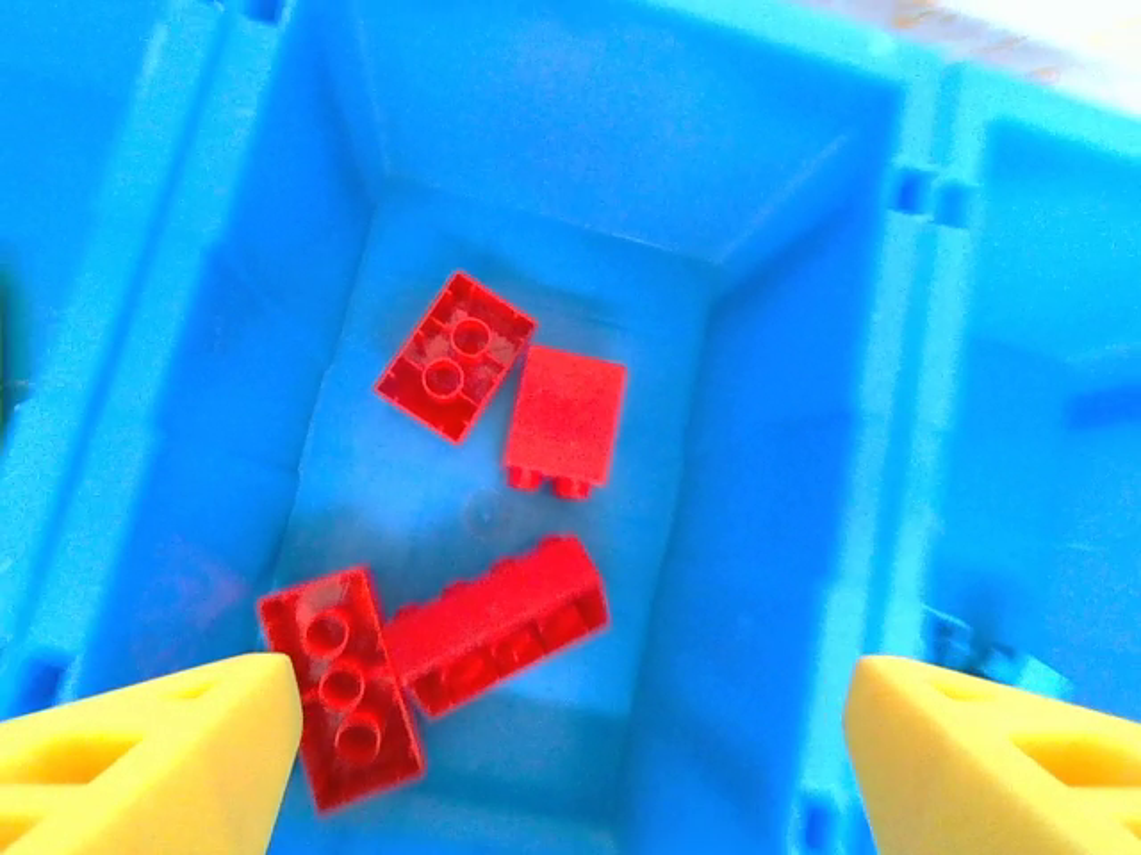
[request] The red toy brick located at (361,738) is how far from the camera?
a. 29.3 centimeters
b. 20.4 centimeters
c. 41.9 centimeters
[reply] b
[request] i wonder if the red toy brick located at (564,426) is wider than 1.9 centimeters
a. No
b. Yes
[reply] b
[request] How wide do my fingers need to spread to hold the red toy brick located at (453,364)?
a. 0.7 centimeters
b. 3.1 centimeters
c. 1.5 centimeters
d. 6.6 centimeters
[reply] b
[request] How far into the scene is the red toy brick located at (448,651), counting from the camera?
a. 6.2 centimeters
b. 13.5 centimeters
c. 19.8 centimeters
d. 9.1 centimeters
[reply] c
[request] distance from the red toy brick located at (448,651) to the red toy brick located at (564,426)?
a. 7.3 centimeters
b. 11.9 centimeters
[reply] a
